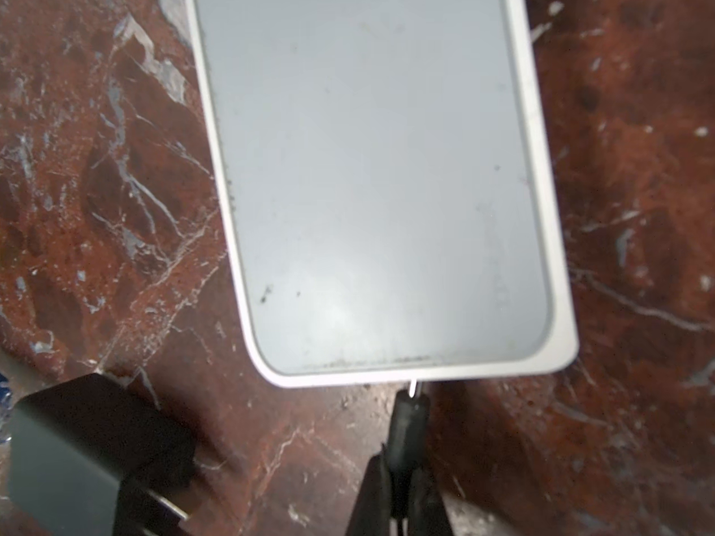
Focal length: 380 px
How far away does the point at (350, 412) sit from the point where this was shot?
10.8 centimetres

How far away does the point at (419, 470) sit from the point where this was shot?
8.4 centimetres

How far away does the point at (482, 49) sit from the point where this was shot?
6.7 centimetres

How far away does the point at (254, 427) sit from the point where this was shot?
12.4 centimetres

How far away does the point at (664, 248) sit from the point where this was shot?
7.2 centimetres

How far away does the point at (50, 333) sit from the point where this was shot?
16.4 centimetres

